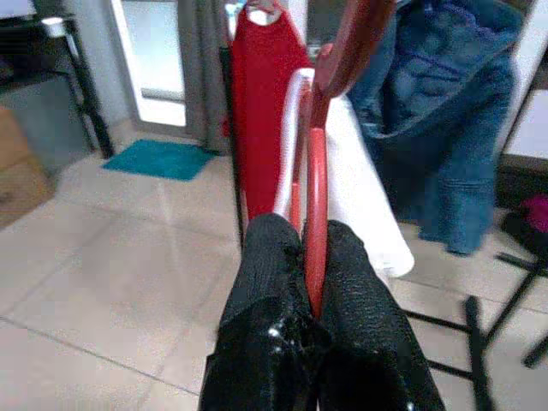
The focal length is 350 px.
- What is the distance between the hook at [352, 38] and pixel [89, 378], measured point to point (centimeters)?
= 102.0
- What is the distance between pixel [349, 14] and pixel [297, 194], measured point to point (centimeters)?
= 9.6
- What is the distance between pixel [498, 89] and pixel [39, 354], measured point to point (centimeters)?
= 113.2
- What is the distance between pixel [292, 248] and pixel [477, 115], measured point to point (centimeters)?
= 50.2
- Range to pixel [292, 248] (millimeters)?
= 74
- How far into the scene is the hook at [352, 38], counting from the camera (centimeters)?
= 6.2
